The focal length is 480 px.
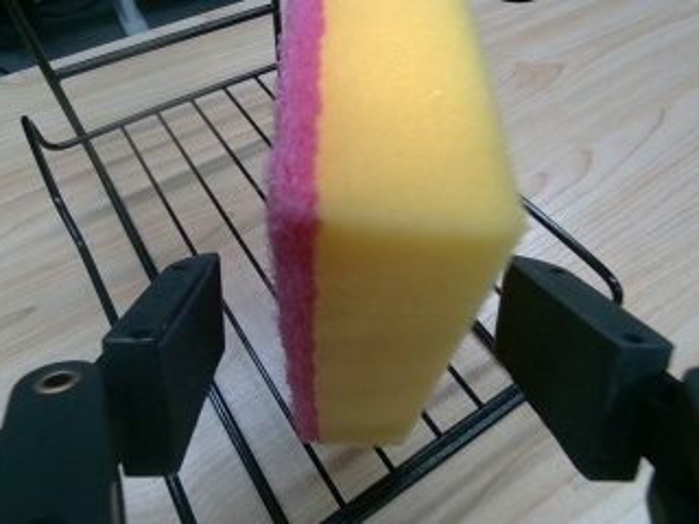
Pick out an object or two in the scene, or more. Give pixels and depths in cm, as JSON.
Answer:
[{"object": "sponge", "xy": [409, 206], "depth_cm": 5.2}]

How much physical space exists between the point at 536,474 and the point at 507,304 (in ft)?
0.354

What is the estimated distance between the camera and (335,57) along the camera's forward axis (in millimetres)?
64

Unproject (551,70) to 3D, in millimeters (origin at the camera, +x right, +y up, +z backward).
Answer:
(127, 121, -309)

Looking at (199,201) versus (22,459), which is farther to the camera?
(199,201)

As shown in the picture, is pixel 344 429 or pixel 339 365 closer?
pixel 339 365

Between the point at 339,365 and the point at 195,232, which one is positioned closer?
the point at 339,365

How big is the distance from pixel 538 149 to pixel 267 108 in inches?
6.09

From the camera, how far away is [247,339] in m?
0.196

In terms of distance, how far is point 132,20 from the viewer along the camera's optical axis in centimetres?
134.3

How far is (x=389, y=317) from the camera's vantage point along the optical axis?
0.067 m

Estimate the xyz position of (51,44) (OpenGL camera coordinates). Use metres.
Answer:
(-0.871, 0.636, -1.316)

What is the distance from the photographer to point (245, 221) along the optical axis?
0.754 ft

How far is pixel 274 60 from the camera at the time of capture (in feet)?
0.992

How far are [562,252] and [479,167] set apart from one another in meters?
0.196

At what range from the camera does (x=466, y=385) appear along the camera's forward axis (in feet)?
0.625

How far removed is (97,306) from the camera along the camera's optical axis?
7.87 inches

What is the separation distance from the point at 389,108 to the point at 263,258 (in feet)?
0.549
